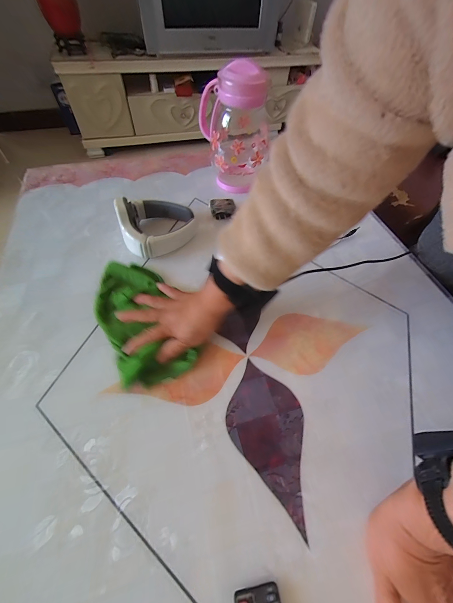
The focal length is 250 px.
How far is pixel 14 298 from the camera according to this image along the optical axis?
0.437 metres

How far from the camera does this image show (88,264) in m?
0.486

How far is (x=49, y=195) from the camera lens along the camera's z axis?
0.588 meters

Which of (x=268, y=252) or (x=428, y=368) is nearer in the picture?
(x=268, y=252)

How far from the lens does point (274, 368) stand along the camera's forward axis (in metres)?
0.384

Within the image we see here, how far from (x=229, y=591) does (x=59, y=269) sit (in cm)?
52.9

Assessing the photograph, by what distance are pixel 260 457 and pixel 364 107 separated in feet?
1.199

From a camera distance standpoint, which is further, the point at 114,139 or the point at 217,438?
the point at 114,139

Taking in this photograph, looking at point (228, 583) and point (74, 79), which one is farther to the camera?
point (74, 79)

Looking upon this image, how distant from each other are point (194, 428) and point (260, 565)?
0.498ft

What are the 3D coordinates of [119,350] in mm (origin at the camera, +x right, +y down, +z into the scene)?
(-161, 74, 379)

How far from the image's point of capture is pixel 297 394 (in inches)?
14.34

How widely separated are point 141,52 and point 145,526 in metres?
1.630

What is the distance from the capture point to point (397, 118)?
0.564ft

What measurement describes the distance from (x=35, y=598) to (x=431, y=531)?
38.4cm

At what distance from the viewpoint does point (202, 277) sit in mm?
475

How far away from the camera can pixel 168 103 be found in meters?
1.368

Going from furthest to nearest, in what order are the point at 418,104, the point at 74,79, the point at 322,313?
the point at 74,79 > the point at 322,313 > the point at 418,104

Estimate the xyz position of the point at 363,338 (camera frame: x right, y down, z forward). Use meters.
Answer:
(0.228, 0.061, 0.419)

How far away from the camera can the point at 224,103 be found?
19.45 inches

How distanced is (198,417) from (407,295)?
436 millimetres

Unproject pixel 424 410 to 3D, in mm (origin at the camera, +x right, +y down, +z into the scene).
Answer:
(282, 156, 358)

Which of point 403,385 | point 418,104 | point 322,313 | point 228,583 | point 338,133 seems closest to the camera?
point 418,104
